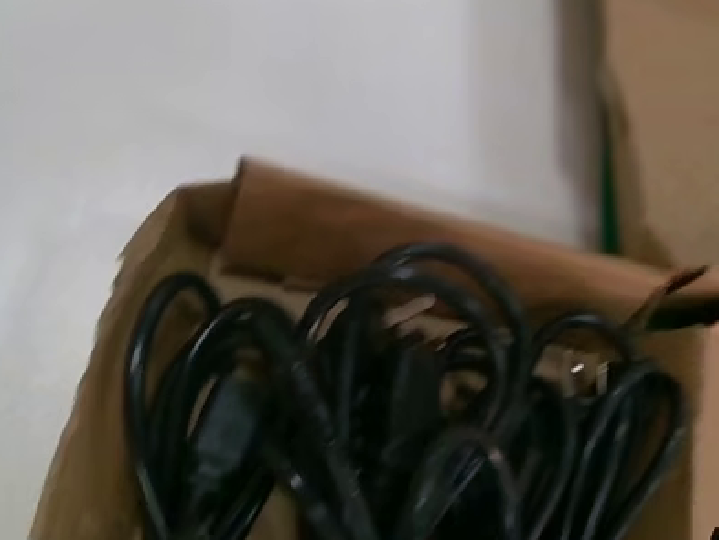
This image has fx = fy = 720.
camera to the point at (66, 24) distance pls
No need to be exact. Reply in plain English.
Answer:
32 centimetres from the camera.
I'd like to know the distance between the point at (388, 85) and the point at (452, 370). No need to be exact. Reply in plain English.
Answer:
They're about 14 centimetres apart.
Give the depth of the point at (699, 97) relative to the camera. No need to be exact. Reply in plain English.
Answer:
About 38 centimetres.
What is the distance between the camera and the point at (357, 326)? No need to be exact. Reply in plain English.
Answer:
About 26 centimetres.
Please tell me the depth of the point at (686, 462) as seen from the camera. No need to be exact. Reply in plain English.
Answer:
Maybe 28 centimetres.
